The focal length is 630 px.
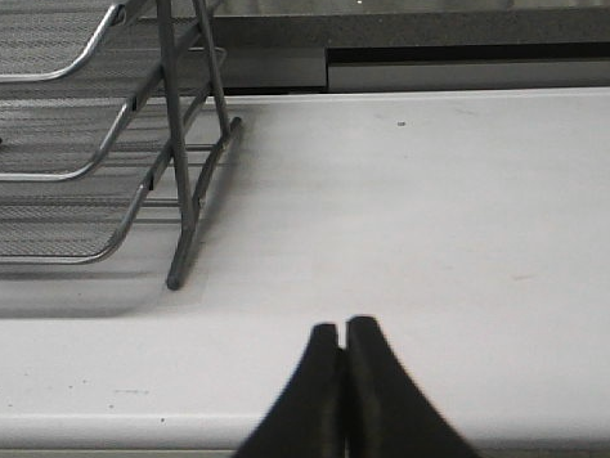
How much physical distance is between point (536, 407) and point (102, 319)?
0.279 meters

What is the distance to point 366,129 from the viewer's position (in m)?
0.659

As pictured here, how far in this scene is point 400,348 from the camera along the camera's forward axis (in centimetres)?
39.6

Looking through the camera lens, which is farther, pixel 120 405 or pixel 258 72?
pixel 258 72

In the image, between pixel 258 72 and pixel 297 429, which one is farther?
pixel 258 72

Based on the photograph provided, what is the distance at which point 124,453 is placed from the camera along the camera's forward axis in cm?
37.2

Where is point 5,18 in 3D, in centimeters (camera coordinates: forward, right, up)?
(48.7, -22.5, 15.9)

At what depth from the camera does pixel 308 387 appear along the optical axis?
0.290 ft

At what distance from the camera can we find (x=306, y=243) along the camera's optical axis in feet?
1.626

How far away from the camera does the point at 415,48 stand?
710 millimetres

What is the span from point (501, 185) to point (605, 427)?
0.256 meters

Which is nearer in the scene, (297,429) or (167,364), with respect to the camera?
(297,429)

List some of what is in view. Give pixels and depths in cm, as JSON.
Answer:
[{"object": "rack", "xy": [175, 109], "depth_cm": 46.9}]

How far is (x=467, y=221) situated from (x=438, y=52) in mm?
283

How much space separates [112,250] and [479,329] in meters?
0.242

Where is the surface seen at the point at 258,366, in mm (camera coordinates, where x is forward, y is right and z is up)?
(393, -28, -83)

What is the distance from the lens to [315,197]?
0.554 metres

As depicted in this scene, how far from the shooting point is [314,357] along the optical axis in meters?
0.099
